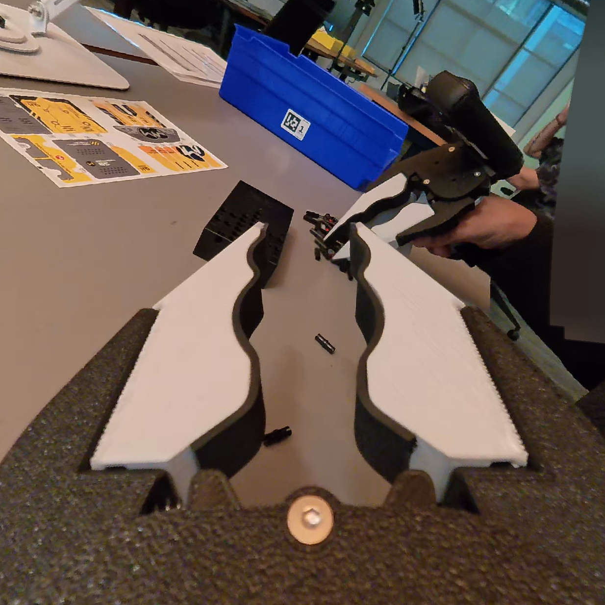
Question: Depth reading at point (460, 152) (cm)? A rough figure will do. Say it as you would aloud.
Answer: Thirty-five centimetres.

Question: Depth reading at point (284, 321) (cm)? A rough figure will do. Say it as you would aloud.
Answer: Twenty-eight centimetres.

Question: Depth reading at point (449, 145) (cm)? A rough figure will do. Say it as you would aloud.
Answer: Thirty-six centimetres.

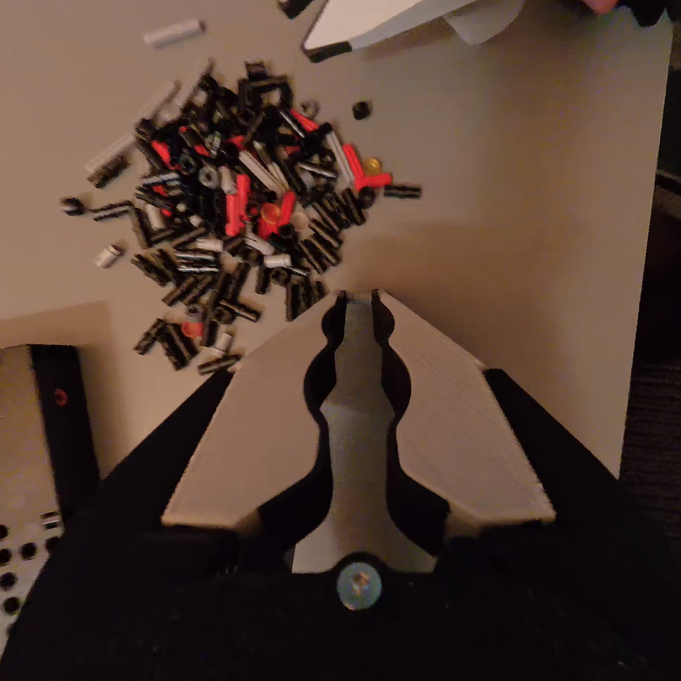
Question: Depth reading at point (571, 93) (cm)? A rough figure will do. Say it as you would aloud.
Answer: Seventeen centimetres.

Question: Depth reading at point (325, 104) (cm)? A rough figure will do. Say it as you would aloud.
Answer: Seventeen centimetres.

Question: Depth reading at point (404, 28) (cm)? A rough figure will do. Say it as you would aloud.
Answer: Twelve centimetres.

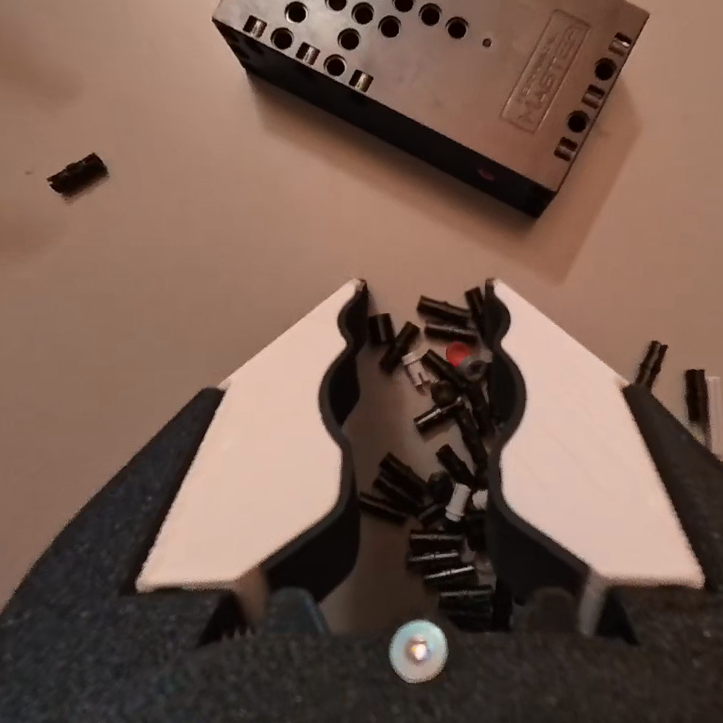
Question: Depth reading at point (68, 292) (cm)? A rough figure will do. Say it as you would aloud.
Answer: Seventeen centimetres.

Question: Depth reading at point (579, 382) (cm)? A rough figure will do. Say it as you would aloud.
Answer: Nine centimetres.

Question: Depth reading at point (413, 53) (cm)? A rough figure will do. Say it as you would aloud.
Answer: Thirteen centimetres.

